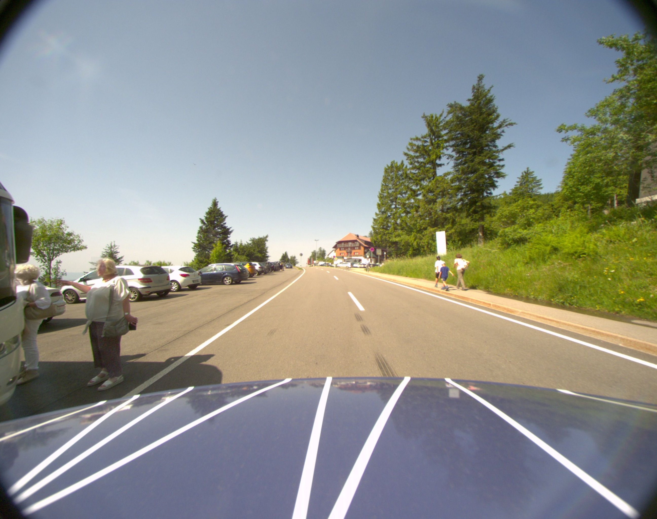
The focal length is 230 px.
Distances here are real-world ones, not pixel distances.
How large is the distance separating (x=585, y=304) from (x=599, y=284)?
1.01 m

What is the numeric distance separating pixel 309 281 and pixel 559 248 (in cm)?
1443

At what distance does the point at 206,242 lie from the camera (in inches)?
1284

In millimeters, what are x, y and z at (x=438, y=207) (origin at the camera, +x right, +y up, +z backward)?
(14020, 6991, -29872)

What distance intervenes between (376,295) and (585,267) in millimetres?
7119

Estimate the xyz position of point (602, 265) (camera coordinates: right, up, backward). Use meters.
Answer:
(8.68, -0.12, -7.36)

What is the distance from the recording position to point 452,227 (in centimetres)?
3078

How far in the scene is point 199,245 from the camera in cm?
3273

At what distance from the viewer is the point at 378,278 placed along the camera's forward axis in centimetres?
2061

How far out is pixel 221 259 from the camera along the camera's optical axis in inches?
1145

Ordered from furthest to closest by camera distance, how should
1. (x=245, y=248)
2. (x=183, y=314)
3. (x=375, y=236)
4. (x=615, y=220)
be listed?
(x=245, y=248), (x=375, y=236), (x=615, y=220), (x=183, y=314)

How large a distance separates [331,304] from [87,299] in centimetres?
665

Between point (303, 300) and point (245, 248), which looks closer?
point (303, 300)

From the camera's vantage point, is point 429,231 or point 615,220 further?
point 429,231

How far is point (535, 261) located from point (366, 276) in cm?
1408

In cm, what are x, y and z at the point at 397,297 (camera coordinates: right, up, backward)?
(293, -152, -998)

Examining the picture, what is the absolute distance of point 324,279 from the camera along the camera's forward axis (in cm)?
1960

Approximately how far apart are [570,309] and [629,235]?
3.41 meters

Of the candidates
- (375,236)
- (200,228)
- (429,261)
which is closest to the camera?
(429,261)

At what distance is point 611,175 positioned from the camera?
8.72 metres

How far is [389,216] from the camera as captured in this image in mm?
41903

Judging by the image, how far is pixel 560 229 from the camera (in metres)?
10.2

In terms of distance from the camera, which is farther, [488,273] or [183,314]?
[488,273]
